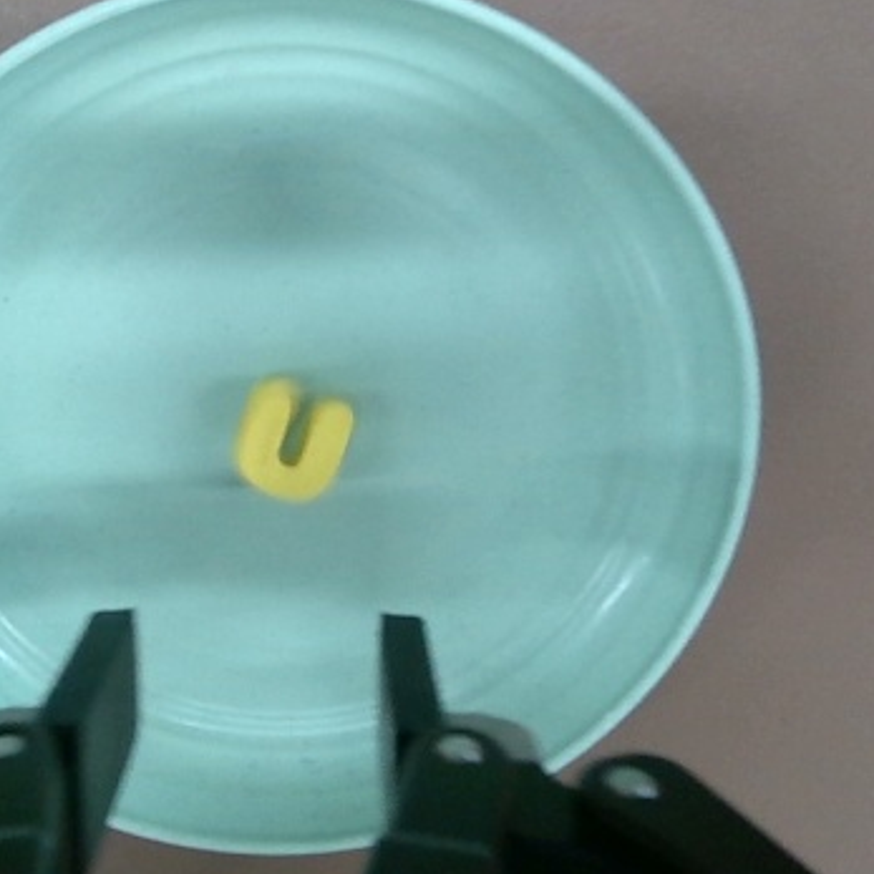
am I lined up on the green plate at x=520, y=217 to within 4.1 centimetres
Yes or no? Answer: no
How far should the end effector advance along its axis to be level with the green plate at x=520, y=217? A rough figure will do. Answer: Around 6 centimetres forward.
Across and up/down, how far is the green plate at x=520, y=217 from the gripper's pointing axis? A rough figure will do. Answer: It's 5 centimetres right and 8 centimetres up.
